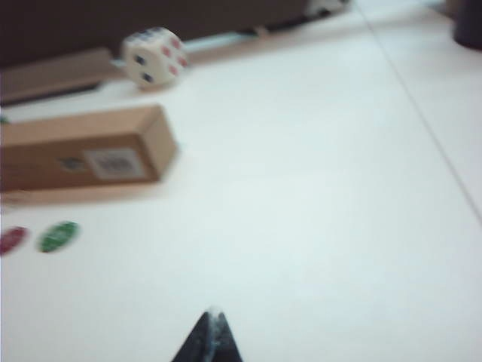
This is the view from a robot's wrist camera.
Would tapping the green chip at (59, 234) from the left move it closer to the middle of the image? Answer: Yes.
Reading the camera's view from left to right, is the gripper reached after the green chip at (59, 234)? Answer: Yes.
